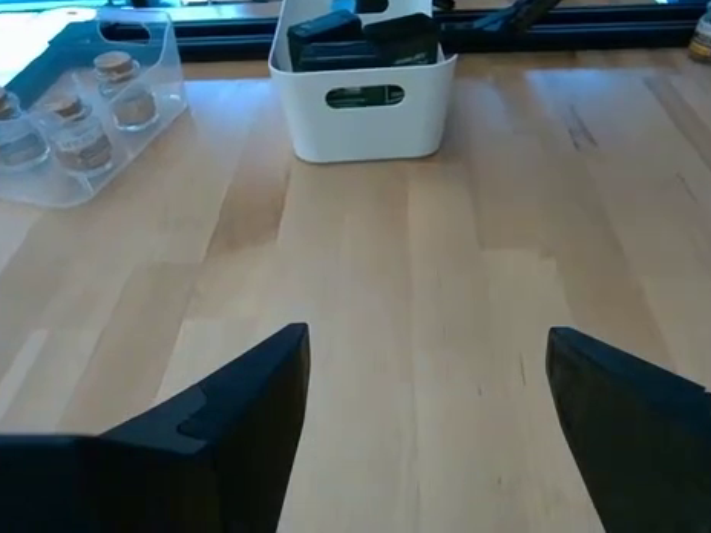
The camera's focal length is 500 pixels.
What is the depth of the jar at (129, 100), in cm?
41.4
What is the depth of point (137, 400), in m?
0.267
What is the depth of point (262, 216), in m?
0.366
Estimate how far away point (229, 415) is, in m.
0.065
